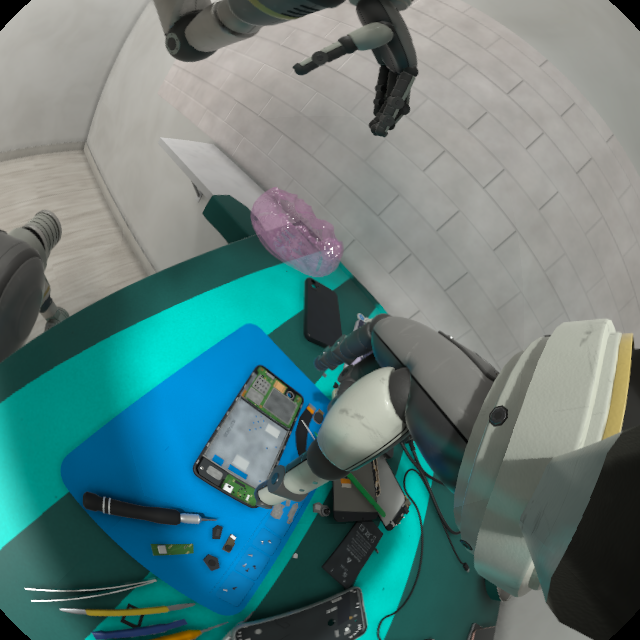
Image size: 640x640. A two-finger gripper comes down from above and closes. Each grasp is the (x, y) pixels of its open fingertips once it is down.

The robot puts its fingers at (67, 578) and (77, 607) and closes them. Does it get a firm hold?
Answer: Yes

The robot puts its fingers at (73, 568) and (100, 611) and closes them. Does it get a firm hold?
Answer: Yes

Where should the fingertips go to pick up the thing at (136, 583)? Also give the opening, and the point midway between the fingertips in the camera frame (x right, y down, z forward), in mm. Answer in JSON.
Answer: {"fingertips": [[81, 573], [98, 607]], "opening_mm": 31, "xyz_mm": [-168, 198, 53]}

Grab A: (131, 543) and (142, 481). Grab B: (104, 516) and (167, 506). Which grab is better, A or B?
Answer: A

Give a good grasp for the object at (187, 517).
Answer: [[148, 492], [148, 533]]

